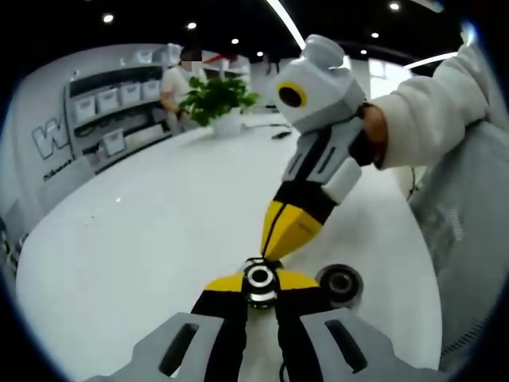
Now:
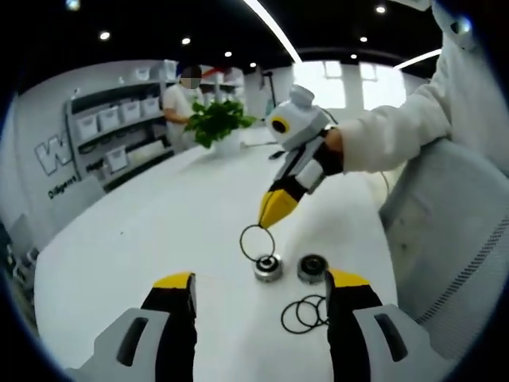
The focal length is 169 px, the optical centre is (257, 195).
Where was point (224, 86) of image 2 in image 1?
[229, 73]
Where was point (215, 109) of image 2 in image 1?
[215, 84]
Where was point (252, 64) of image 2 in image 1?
[259, 53]
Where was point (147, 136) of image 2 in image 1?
[147, 120]
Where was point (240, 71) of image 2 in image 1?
[246, 59]
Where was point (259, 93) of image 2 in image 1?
[265, 80]
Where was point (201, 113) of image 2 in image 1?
[199, 89]
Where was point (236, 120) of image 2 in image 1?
[237, 98]
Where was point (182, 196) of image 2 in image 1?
[166, 176]
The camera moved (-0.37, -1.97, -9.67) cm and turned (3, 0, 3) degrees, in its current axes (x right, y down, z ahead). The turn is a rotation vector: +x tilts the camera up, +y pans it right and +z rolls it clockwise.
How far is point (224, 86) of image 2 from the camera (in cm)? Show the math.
In image 1: (229, 73)
Lens distortion: too large to triangulate
Estimated depth ≈ 331.7 cm
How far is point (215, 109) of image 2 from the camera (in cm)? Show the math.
In image 1: (215, 84)
Lens distortion: too large to triangulate
Estimated depth ≈ 71.4 cm
